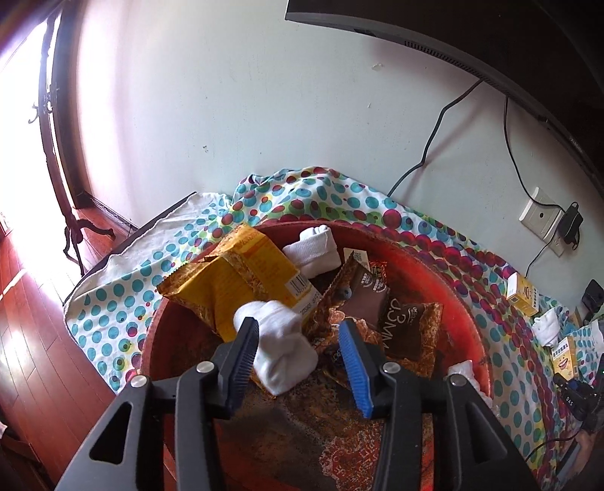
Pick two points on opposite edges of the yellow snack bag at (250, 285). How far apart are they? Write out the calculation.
Actual size ≈ 8.9 cm
Edge pixels: (208, 325), (283, 254)
Size in pixels = √((283 − 208)² + (325 − 254)²) = 103 px
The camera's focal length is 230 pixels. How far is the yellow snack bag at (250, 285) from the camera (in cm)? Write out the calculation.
Distance = focal length × actual size ÷ size in pixels = 230 × 8.9 ÷ 103 = 19.9 cm
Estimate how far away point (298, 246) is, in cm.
23.9
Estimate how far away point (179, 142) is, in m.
0.542
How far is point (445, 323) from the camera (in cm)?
23.8
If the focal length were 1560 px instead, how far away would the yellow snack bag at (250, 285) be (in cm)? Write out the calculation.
Distance = focal length × actual size ÷ size in pixels = 1560 × 8.9 ÷ 103 = 134.8 cm
